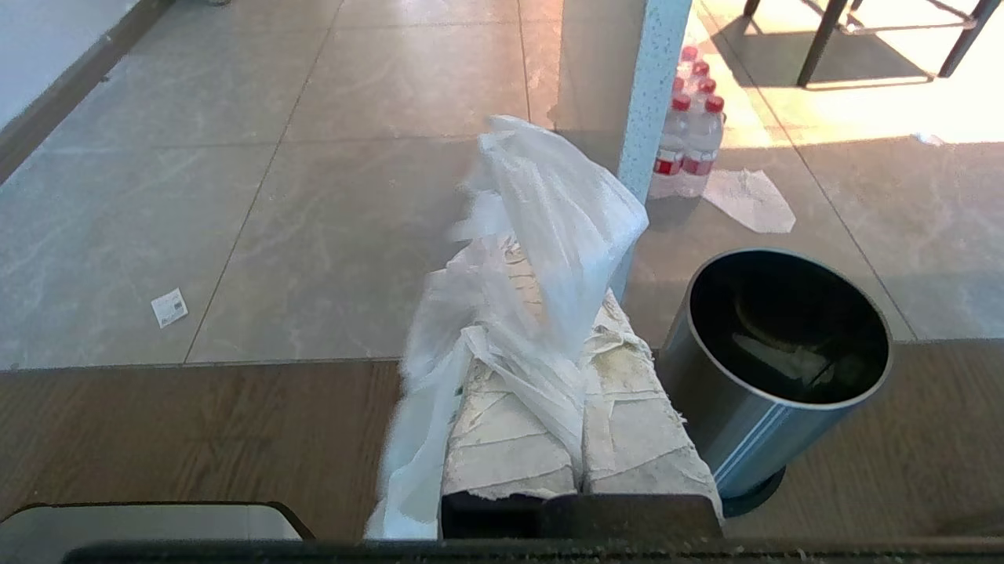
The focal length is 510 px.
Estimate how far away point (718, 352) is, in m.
0.650
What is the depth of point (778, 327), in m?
0.615
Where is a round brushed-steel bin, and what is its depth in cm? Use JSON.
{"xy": [775, 353], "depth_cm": 62.6}
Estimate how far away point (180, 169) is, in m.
1.167
